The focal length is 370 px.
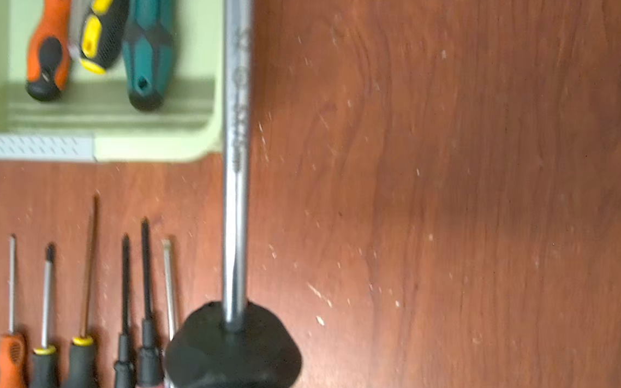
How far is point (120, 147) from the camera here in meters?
0.158

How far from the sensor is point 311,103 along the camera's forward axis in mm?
239

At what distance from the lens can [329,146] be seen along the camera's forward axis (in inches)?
9.33

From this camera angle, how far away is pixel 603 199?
0.230 metres

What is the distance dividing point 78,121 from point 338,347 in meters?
0.232

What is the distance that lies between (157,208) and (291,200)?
9.3 cm

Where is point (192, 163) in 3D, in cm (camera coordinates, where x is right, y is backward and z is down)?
(-8.0, -24.0, -1.9)

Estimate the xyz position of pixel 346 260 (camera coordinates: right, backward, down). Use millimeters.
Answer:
(20, -233, 39)

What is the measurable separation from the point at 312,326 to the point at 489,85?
0.538ft

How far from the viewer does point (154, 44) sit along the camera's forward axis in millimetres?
218

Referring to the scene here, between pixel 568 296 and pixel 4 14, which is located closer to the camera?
pixel 568 296

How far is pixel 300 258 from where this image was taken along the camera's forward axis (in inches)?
9.22

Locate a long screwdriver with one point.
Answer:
(231,358)

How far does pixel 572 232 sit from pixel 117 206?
10.88 inches

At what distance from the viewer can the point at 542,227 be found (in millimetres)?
230

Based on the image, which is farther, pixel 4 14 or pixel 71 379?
pixel 4 14

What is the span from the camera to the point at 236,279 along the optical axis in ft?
0.237
